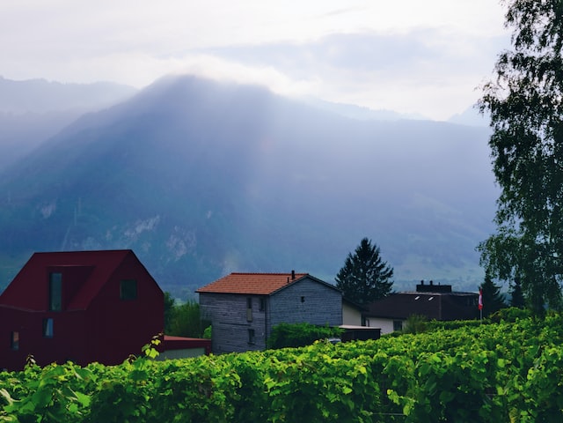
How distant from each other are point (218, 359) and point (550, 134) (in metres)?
25.6

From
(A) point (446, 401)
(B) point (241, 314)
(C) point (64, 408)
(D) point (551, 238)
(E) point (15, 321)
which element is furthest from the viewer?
(B) point (241, 314)

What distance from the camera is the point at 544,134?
36938mm

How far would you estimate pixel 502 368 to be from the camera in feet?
46.6

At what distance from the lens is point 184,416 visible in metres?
12.6

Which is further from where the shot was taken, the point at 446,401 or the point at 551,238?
the point at 551,238

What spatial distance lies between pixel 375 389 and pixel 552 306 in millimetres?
24949

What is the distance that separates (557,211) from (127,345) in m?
29.9

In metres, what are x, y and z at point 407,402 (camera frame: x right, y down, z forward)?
(2.21, 3.34, 12.60)

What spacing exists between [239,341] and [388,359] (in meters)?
48.9

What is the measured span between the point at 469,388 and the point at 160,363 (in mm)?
7632

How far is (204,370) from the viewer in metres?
13.2

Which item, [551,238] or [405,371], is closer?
[405,371]

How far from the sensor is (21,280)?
55469 mm

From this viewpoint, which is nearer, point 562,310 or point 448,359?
point 448,359

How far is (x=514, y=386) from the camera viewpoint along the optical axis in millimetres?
13344

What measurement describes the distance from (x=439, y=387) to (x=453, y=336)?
20619 millimetres

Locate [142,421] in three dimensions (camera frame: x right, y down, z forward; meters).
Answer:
(-2.35, 3.55, 12.18)

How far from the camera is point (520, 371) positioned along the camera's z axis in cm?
1525

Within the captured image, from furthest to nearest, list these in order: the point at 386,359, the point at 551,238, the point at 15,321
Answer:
the point at 15,321, the point at 551,238, the point at 386,359

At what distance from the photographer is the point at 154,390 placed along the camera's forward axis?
12.6m

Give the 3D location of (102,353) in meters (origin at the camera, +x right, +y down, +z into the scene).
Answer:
(-11.99, 9.52, 48.19)

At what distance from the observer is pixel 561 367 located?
13.1 metres
